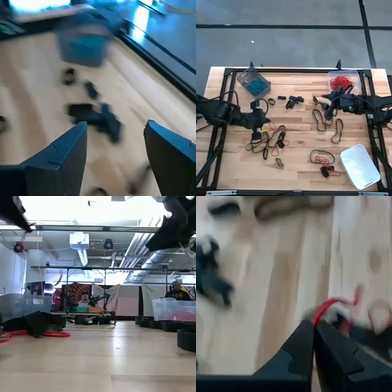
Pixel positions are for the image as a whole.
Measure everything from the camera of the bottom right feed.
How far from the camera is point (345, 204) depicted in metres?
0.374

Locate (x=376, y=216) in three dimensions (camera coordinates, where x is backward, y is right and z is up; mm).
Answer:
(-355, 133, 124)

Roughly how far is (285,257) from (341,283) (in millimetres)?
97

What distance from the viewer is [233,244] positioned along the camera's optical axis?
0.372 metres

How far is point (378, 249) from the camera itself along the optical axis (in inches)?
13.02

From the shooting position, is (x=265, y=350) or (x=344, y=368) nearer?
(x=344, y=368)

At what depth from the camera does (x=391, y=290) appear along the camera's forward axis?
0.302 metres

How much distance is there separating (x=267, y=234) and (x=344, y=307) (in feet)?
0.582

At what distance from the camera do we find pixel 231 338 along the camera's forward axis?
1.001 feet

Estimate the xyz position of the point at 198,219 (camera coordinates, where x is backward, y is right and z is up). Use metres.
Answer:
(-0.407, -0.175, 0.138)

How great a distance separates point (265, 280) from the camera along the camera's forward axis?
1.101 feet

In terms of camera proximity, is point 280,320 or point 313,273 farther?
point 313,273

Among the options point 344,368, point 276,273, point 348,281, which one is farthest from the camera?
point 276,273

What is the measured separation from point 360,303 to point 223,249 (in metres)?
0.235

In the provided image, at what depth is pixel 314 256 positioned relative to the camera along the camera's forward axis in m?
0.340

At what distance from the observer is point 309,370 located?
0.060 meters

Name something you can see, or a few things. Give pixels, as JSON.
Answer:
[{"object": "thin red rubber band", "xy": [324, 304]}]

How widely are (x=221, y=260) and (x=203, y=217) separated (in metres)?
0.111
